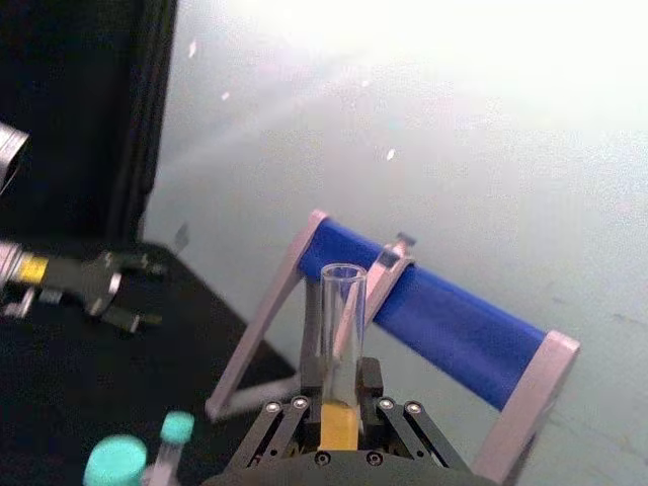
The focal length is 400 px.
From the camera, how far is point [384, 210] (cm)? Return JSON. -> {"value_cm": 53.2}
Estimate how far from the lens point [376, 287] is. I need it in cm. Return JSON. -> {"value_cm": 36.2}
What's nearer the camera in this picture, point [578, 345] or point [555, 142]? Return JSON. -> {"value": "point [578, 345]"}
